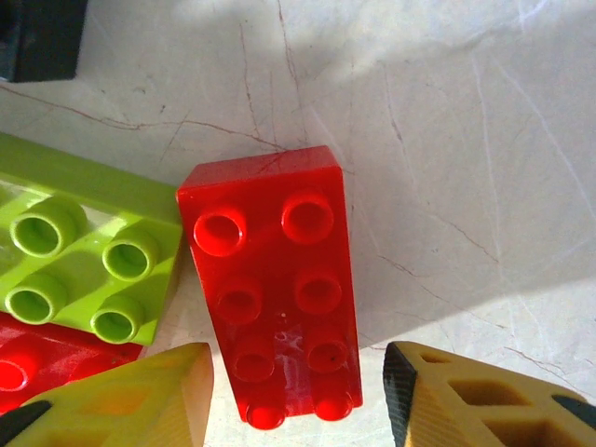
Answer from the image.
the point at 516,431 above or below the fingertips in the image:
below
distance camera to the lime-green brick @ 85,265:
72 millimeters
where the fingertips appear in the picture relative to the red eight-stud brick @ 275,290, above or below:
below
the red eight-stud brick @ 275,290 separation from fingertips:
29 millimeters
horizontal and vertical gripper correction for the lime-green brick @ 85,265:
left 43 millimeters, then up 34 millimeters
